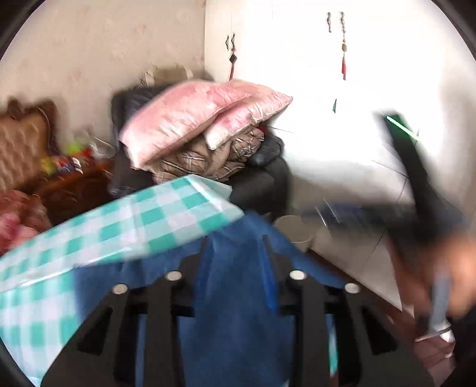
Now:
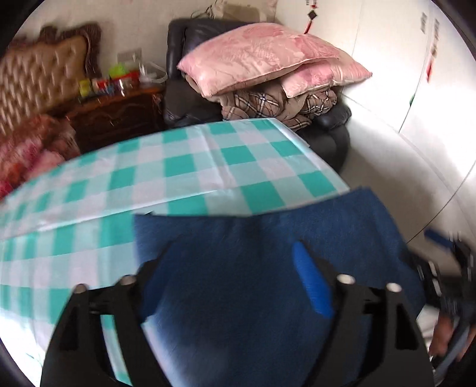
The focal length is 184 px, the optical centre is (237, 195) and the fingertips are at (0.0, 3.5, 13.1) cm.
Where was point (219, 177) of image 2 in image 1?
[134, 236]
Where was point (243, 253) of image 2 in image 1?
[130, 282]
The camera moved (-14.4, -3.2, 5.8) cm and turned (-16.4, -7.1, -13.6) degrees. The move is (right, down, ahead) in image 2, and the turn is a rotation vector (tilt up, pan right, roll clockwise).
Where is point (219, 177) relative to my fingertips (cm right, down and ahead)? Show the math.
In image 1: (134, 236)
Lens distortion: too large to triangulate
Depth ≈ 30.8 cm
Right of the camera = (x - centre x) * depth / focal length = (219 - 237) * 30.8 / 184 = -3.0 cm
Down from the camera = (y - centre y) * depth / focal length = (177 - 195) * 30.8 / 184 = -3.0 cm
From the fingertips = (right, down, depth) - fingertips = (-3.0, -3.0, 30.8) - (0.0, 3.5, 13.1) = (-3.0, -6.5, 17.7) cm
Between the fingers? no
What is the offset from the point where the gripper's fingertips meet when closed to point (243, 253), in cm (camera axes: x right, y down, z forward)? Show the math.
In image 1: (130, 282)
Lens distortion: too large to triangulate
Depth ≈ 18.5 cm
Right of the camera ≈ 0.6 cm
Down from the camera ≈ 6.0 cm
From the fingertips = (right, down, depth) - fingertips = (0.6, 6.0, 18.5) - (0.0, 3.5, 13.1) = (0.6, 2.5, 5.4) cm
Between the fingers? no
